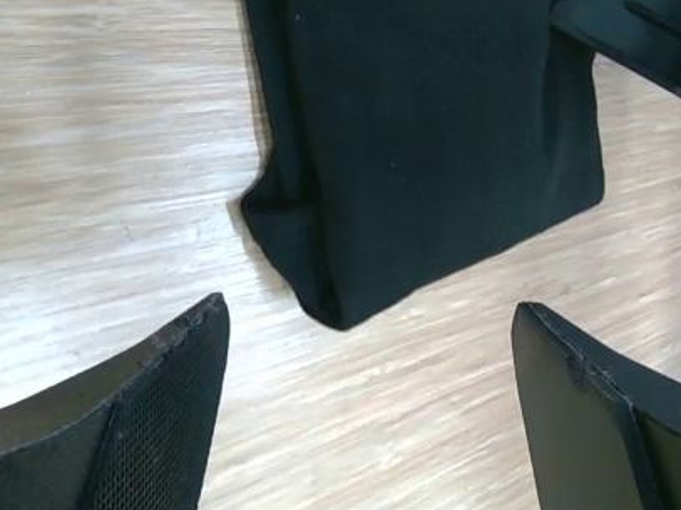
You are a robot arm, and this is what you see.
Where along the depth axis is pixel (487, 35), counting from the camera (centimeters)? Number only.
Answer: 26.4
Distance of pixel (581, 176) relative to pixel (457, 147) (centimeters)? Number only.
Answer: 9.0
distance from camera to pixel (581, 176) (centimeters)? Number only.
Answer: 32.2
